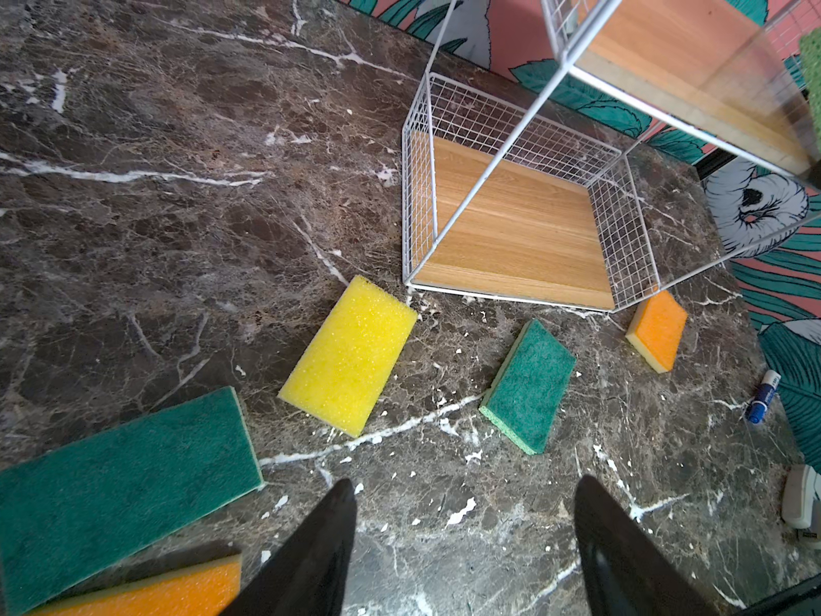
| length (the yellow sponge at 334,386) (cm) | 11.4 |
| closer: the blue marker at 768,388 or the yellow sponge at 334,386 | yellow sponge |
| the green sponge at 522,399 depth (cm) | 35.1 |
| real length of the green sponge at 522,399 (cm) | 11.7 |
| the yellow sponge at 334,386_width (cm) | 6.8 |
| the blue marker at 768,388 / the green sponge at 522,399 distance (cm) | 50.3 |
